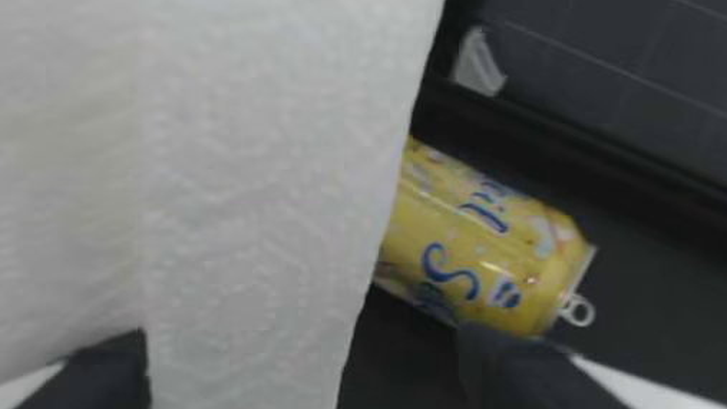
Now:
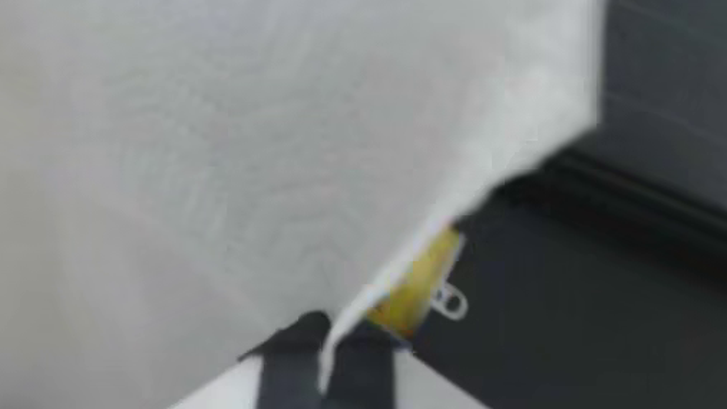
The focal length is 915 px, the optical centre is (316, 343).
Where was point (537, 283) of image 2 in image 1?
[655, 297]
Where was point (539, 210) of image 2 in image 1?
[658, 228]
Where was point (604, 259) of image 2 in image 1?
[722, 277]
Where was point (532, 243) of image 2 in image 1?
[651, 259]
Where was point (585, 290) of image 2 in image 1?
[703, 306]
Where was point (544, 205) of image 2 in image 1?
[662, 224]
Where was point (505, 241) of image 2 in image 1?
[624, 256]
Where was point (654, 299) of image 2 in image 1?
out of view
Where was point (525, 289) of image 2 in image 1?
[643, 302]
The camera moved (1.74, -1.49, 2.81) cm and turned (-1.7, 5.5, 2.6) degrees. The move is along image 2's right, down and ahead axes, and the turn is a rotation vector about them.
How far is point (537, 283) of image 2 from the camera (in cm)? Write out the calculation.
Same point in image 1: (655, 297)
Lens distortion: small
With the camera's turn undone = (655, 297) rotated by (1.7, -5.5, -2.6) degrees = (556, 259)
Parallax in y = 259 - 283 = -24 px
Pixels from centre = 259 - 343 = -84 px
Depth = (focal length × move down - pixels from centre × move ahead) / parallax = (915 × (-1.49) - (-84) × 2.81) / (-24) = (-1363.35 - (-236.04)) / (-24) = -1127.31 / (-24) = 47.0 cm
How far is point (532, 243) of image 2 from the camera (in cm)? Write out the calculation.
Same point in image 1: (651, 259)
Lens distortion: small
With the camera's turn undone = (651, 259) rotated by (1.7, -5.5, -2.6) degrees = (551, 222)
Parallax in y = 222 - 243 = -21 px
Pixels from centre = 222 - 343 = -121 px
Depth = (focal length × move down - pixels from centre × move ahead) / parallax = (915 × (-1.49) - (-121) × 2.81) / (-21) = (-1363.35 - (-340.01)) / (-21) = -1023.34 / (-21) = 48.7 cm
